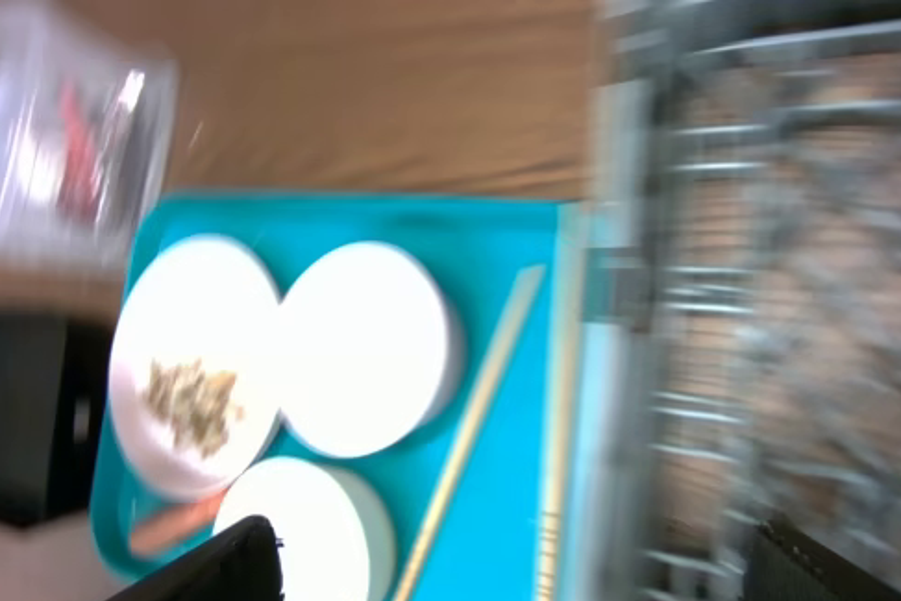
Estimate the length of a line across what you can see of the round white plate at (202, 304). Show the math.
Physical size ≈ 19.4 cm
Edge pixels: (191, 498), (195, 237)
Size in the image = √((195 - 191)² + (498 - 237)²) = 261 px
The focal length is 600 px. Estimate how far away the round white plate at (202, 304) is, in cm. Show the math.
Distance = focal length × physical size / size in the image = 600 × 19.4 / 261 = 44.6 cm
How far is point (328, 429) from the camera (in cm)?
35.2
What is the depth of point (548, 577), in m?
0.327
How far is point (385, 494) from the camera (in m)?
0.379
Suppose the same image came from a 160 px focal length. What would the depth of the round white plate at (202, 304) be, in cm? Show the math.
Distance = focal length × physical size / size in the image = 160 × 19.4 / 261 = 11.9 cm
